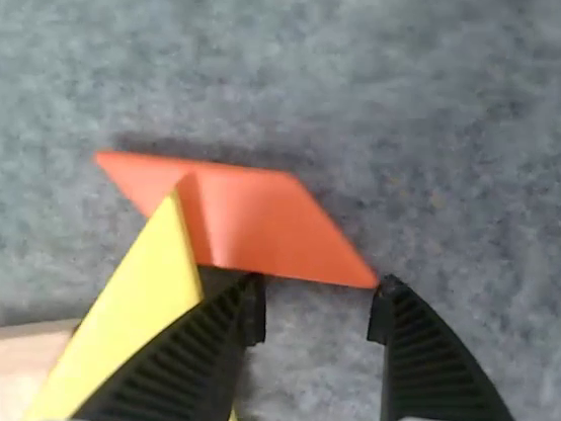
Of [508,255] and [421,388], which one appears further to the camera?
[508,255]

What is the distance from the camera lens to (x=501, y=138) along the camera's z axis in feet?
0.366

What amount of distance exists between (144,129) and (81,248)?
38mm

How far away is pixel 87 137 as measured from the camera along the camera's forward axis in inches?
4.88

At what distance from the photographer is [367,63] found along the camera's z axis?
0.112 metres

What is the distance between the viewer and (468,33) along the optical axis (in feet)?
0.356

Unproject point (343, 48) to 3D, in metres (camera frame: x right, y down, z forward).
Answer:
(0.016, -0.040, 0.112)

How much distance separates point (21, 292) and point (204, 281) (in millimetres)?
52

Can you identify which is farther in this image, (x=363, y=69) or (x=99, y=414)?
(x=363, y=69)

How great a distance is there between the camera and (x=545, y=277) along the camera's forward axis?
11.6 centimetres

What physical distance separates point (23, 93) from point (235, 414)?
4.11 inches

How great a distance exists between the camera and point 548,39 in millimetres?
107

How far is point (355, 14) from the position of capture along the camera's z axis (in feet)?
0.364

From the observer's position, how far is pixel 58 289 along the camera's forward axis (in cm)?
13.1

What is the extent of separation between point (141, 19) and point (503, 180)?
0.099 meters

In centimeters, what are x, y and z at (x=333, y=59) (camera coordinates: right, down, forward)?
(1.3, -3.7, 11.3)

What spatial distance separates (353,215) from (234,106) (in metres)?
0.041

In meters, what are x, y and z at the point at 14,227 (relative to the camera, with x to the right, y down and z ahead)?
(-0.073, 0.005, 0.130)

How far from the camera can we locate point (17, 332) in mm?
129

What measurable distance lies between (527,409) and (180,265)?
101 mm

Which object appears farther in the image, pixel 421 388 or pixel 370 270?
pixel 370 270
